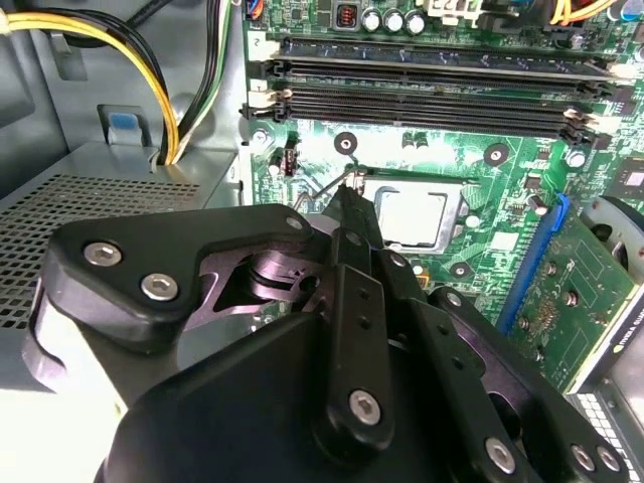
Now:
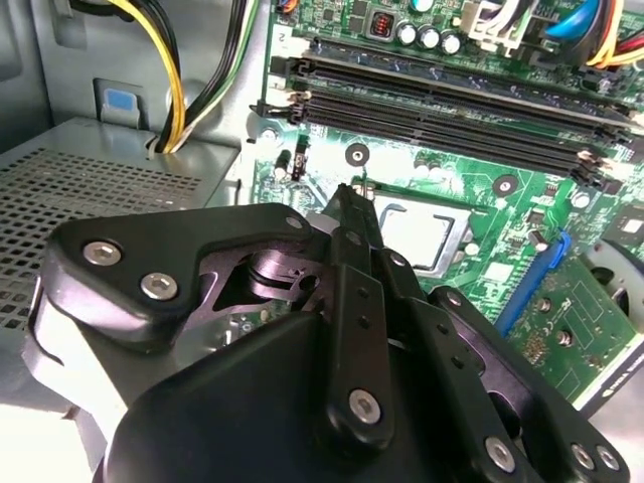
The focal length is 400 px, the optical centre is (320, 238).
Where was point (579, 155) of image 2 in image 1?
[565, 114]
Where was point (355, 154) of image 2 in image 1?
[343, 143]
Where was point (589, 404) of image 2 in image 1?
[600, 362]
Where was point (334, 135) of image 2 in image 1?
[320, 127]
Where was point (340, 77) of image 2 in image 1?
[317, 72]
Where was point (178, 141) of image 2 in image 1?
[177, 152]
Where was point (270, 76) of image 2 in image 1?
[252, 80]
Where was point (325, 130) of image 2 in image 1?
[311, 123]
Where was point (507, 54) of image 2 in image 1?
[474, 25]
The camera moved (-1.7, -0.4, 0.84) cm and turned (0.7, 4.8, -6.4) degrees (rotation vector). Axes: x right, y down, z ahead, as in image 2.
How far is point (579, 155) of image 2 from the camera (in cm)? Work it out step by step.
Match in image 1: (565, 114)
Lens distortion: small
Without the rotation = (565, 114) rotated by (-0.7, -4.8, 6.4) degrees = (532, 150)
Shift in x = 532 − 579 = -47 px
Pixels from centre = 532 − 320 = 212 px
Depth = (focal length × move right − pixels from centre × move ahead) / shift = (400 × (-1.7) − 212 × 0.84) / (-47) = (-680 − 178.08) / (-47) = -858.08 / (-47) = 18.3 cm
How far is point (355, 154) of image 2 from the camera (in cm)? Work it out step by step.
Match in image 1: (343, 143)
Lens distortion: small
Without the rotation = (343, 143) rotated by (-0.7, -4.8, 6.4) degrees = (320, 150)
Shift in x = 320 − 355 = -35 px
Pixels from centre = 320 − 320 = 0 px
Depth = (focal length × move right − pixels from centre × move ahead) / shift = (400 × (-1.7) − 0 × 0.84) / (-35) = (-680 − 0) / (-35) = -680 / (-35) = 19.4 cm
